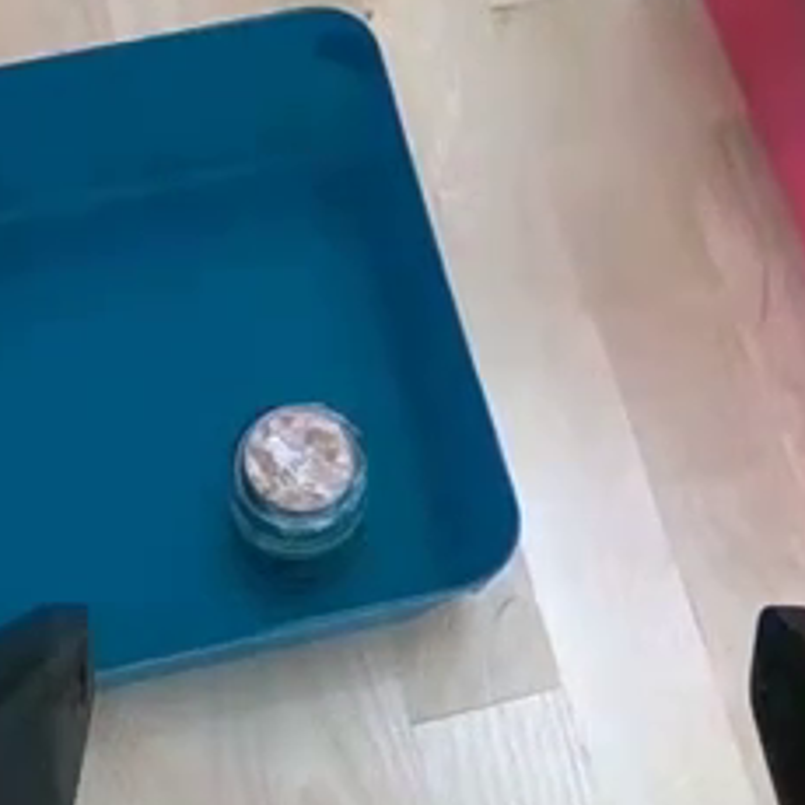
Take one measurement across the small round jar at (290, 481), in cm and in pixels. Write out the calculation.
Real size ≈ 3.5 cm
Edge pixels: (236, 481), (365, 481)
Size in pixels = 365 − 236 = 129 px
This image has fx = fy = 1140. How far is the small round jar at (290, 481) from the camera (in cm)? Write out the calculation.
Distance from the camera = focal length × real size / size in pixels = 1140 × 3.5 / 129 = 30.9 cm
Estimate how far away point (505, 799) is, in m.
0.34
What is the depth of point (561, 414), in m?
0.38
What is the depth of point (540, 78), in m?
0.42
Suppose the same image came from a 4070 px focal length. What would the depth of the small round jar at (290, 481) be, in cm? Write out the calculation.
Distance from the camera = focal length × real size / size in pixels = 4070 × 3.5 / 129 = 110.4 cm
